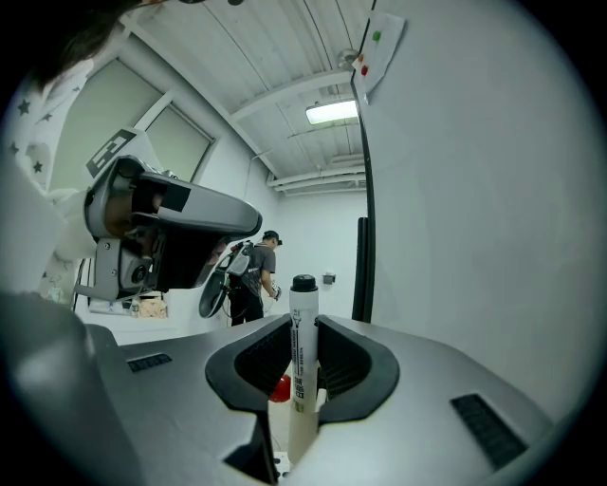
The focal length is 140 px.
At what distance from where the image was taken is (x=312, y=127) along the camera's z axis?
5.400 feet

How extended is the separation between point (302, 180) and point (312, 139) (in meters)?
0.673

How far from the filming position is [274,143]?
6.386 feet

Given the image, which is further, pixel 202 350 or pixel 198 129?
pixel 198 129

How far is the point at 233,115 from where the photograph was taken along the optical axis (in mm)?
1298

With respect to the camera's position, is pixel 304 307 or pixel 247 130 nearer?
pixel 304 307

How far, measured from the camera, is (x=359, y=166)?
72.77 inches

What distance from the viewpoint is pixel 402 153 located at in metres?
0.142

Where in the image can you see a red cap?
[282,386]

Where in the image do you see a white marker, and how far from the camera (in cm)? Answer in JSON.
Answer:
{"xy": [303, 341], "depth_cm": 8.7}

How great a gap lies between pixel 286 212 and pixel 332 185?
0.970 m

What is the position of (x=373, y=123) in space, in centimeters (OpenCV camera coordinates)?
(13.3, -22.8, 21.5)

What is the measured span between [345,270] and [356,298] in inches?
78.64

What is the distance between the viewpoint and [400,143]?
0.469ft

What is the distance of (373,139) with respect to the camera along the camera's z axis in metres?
0.219

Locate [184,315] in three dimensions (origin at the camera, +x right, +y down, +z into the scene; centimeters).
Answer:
(-132.7, 81.7, 120.8)

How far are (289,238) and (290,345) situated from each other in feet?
8.033

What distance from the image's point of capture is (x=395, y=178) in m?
0.158

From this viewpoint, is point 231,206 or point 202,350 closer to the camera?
point 202,350
